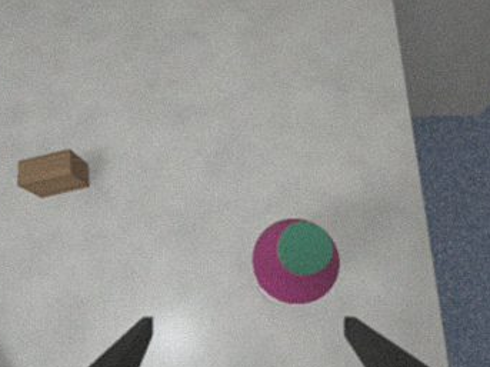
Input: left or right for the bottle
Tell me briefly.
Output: Right.
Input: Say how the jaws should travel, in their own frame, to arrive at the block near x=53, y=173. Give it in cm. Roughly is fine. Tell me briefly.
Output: Approximately 21 centimeters left, 7 centimeters up and 21 centimeters forward.
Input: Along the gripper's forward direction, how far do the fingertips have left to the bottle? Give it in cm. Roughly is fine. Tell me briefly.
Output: 3 centimeters in the pointing direction.
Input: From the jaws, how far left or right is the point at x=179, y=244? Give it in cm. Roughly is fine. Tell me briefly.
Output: Should be 7 centimeters left.
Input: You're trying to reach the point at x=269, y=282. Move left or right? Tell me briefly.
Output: Right, that's it.
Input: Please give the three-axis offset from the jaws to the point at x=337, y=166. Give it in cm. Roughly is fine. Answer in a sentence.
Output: Travel 12 centimeters right, 8 centimeters up and 22 centimeters forward.
